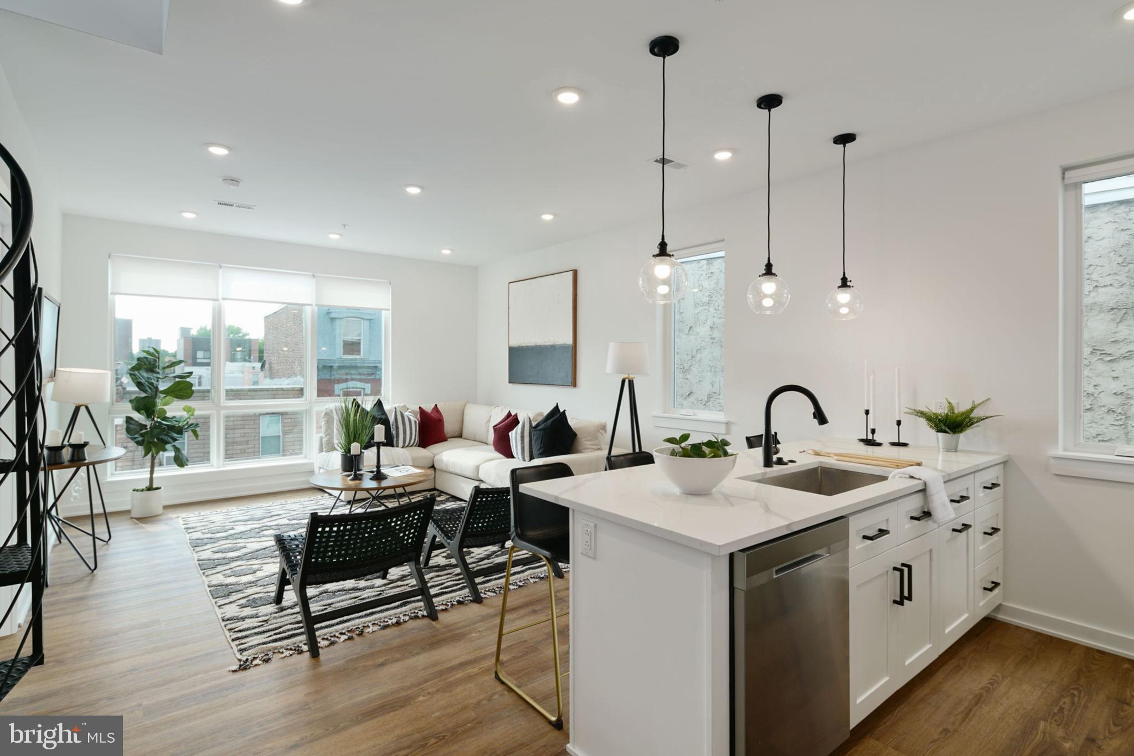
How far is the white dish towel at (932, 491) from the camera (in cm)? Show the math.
Edge pixels: (897, 469), (951, 521)
Physical size ≈ 30.0 cm
Apparent size = √((951 − 897)² + (521 − 469)²) = 75 px
Focal length ≈ 570 px
Depth = focal length × physical size / apparent size = 570 × 30.0 / 75 = 228.0 cm
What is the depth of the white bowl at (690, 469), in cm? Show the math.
Edge pixels: (653, 455), (735, 465)
Physical size ≈ 28.7 cm
Apparent size = √((735 − 653)² + (465 − 455)²) = 83 px
Depth = focal length × physical size / apparent size = 570 × 28.7 / 83 = 197.1 cm
